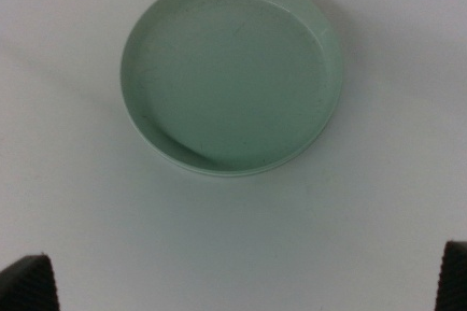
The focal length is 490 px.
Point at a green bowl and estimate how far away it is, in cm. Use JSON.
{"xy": [230, 75], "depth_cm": 42.7}
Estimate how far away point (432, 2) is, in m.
0.452
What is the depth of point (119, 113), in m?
0.423
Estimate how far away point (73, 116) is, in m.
0.423
